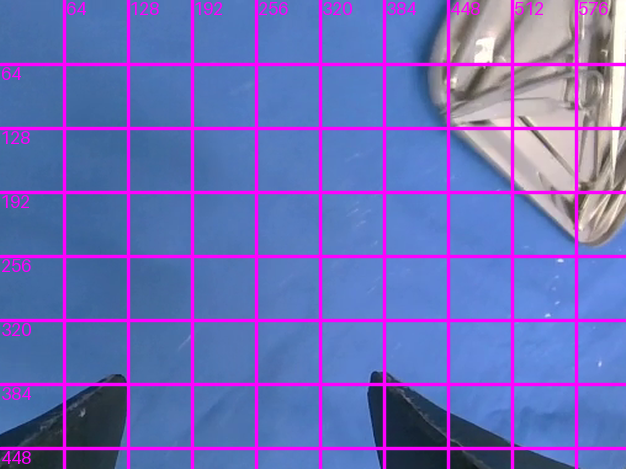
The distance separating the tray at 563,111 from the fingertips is 296 millimeters.
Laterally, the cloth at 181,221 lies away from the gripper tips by 36 millimeters to the left.
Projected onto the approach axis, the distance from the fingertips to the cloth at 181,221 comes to 102 millimeters.
